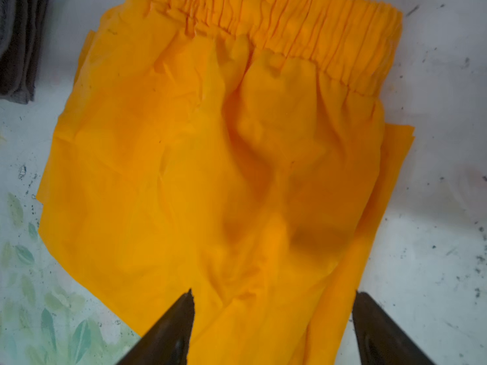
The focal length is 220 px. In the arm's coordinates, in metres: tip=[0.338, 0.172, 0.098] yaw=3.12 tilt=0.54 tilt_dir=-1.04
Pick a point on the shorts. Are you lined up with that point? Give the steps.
Shorts: pixel (238, 159)
Where the gripper would land: (290, 270)
Gap right in the picture ≈ -0.028 m
Gap up in the picture ≈ 0.060 m
Picture right, in the arm's axes = (cos(yaw), sin(yaw)) = (cos(3.12), sin(3.12)) = (-1.000, 0.022)
Picture up, in the arm's axes = (-sin(yaw), cos(yaw)) = (-0.022, -1.000)
Move = gap right * picture right + gap up * picture up = -0.028 * (-1.000, 0.022) + 0.060 * (-0.022, -1.000) = (0.027, -0.061) m
Goal = tip + move = (0.338, 0.172) + (0.027, -0.061) = (0.365, 0.111) m
Distance to move = sqrt(0.027^2 + (-0.061)^2) = 0.067 m
Lined up (within 0.02 m)? 0.067 >= 0.02, so no
